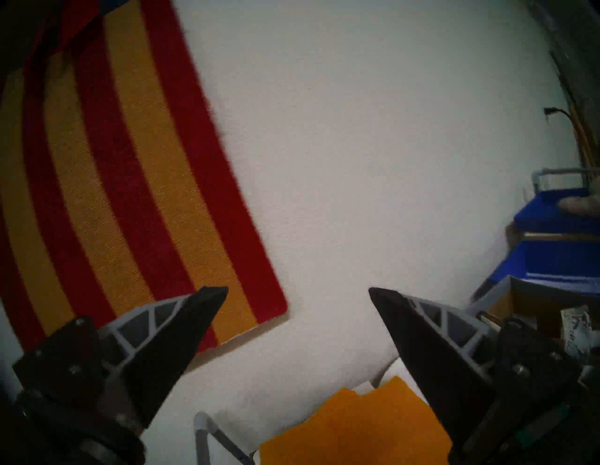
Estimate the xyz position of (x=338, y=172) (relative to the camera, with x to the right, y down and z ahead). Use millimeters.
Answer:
(57, -83, 320)

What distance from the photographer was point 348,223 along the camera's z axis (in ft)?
1.080

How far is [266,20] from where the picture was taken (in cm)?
27.4

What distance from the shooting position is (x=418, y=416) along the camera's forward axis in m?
0.182

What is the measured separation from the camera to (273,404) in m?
0.302

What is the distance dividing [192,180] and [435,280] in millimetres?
424

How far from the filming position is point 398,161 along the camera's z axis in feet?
1.164

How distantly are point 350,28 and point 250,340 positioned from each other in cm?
49.2

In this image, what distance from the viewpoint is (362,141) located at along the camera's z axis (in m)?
0.331

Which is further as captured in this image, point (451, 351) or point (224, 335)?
point (224, 335)

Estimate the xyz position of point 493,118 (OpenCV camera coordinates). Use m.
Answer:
(0.464, -0.268, 0.452)

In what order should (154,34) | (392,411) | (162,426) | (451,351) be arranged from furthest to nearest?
(162,426), (154,34), (392,411), (451,351)

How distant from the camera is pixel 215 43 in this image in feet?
0.839

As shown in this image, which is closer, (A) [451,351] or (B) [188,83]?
(A) [451,351]

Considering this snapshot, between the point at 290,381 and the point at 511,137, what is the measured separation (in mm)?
747

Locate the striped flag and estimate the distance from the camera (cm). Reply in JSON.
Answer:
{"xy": [129, 181], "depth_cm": 22.9}

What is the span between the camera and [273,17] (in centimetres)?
27.7

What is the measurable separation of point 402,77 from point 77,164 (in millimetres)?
485
